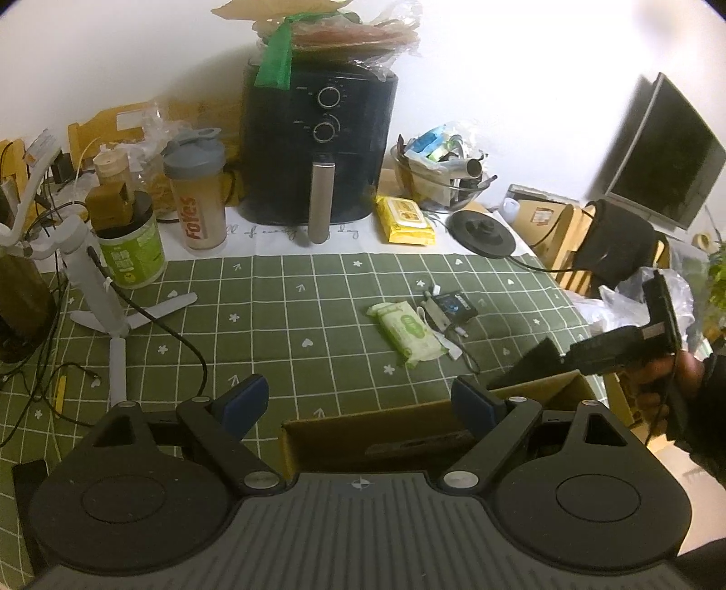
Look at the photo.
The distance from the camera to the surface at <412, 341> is 43.0 centimetres.
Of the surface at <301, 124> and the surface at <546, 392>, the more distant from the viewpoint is the surface at <301, 124>.
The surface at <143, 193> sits 40.3 centimetres from the camera.
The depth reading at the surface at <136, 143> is 45.7 centimetres.
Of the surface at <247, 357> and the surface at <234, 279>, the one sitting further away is the surface at <234, 279>.
